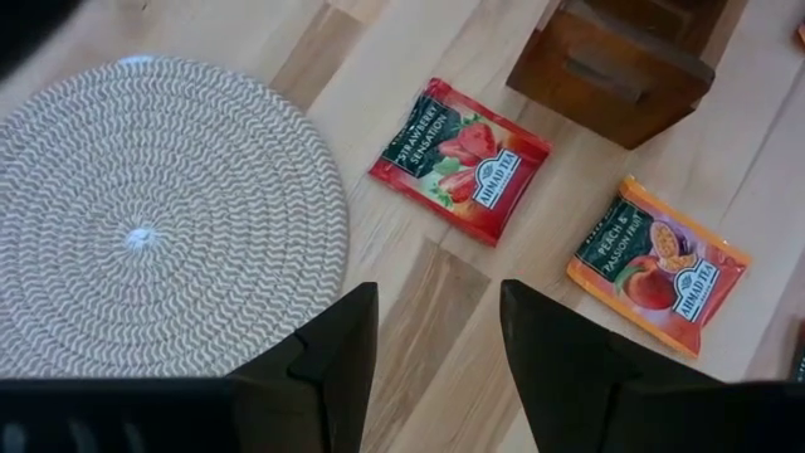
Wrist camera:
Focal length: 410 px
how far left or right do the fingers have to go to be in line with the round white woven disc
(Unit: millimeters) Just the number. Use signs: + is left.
+125
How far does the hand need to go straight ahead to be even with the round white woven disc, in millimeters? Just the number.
97
